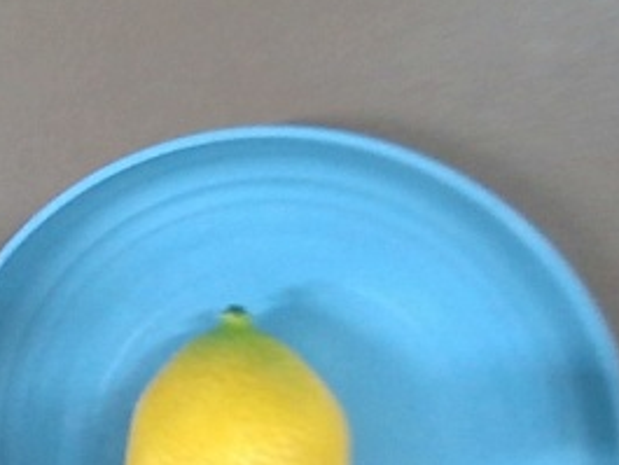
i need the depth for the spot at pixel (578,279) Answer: 25.9 cm
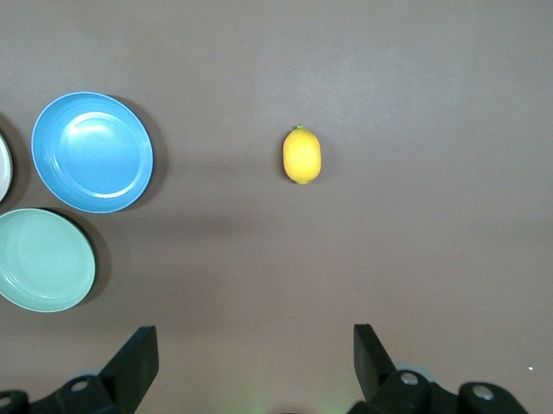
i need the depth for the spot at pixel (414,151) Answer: 55.9 cm
